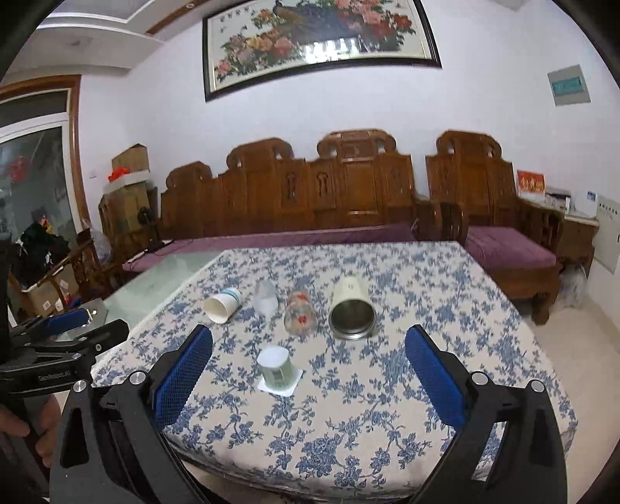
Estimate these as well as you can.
From the camera's viewpoint, the closer of point <223, 151> and point <297, 408> is point <297, 408>.
The camera depth at point <478, 103> is 107.3 centimeters.
The z-distance from the camera to point <307, 448> is 24.4 centimeters.
Between point <272, 328> and point <192, 146>, the one more in the foreground is point <272, 328>.
Along the camera's viewing axis, point <228, 328> is 51.4 centimeters out.
The actual distance between point <478, 103> and point <297, 408> is close to 195.8 centimeters.
